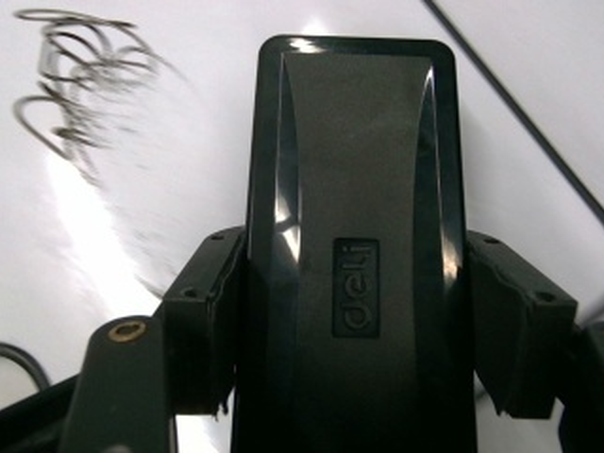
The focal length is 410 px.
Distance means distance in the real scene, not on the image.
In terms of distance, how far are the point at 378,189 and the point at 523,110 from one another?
74 mm

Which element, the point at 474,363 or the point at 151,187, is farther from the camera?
the point at 151,187

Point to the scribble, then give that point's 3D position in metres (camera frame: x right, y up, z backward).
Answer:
[85, 76], at (-0.070, 0.049, -0.133)

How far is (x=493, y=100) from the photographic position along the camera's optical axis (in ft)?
0.413

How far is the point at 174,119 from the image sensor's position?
0.128 metres

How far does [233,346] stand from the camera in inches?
2.96

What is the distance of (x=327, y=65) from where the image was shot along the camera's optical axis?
0.088 meters

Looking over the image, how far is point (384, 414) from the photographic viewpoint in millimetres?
72

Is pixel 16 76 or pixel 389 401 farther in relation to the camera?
pixel 16 76

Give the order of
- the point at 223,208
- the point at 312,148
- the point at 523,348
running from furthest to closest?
the point at 223,208 → the point at 312,148 → the point at 523,348

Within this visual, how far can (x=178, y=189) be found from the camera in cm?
12.2

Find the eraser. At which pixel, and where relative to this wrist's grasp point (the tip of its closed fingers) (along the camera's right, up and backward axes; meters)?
(357, 234), offset (0.001, 0.007, 0.032)

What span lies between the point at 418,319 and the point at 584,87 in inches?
4.15

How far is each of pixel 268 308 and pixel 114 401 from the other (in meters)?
0.033

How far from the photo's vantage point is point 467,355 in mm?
74

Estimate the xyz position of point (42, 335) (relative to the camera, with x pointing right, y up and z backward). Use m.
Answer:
(-0.073, -0.030, -0.114)

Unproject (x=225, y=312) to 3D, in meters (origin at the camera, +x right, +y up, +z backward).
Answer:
(-0.013, -0.015, -0.070)

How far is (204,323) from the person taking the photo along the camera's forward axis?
64 mm

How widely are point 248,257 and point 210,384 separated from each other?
0.025 meters
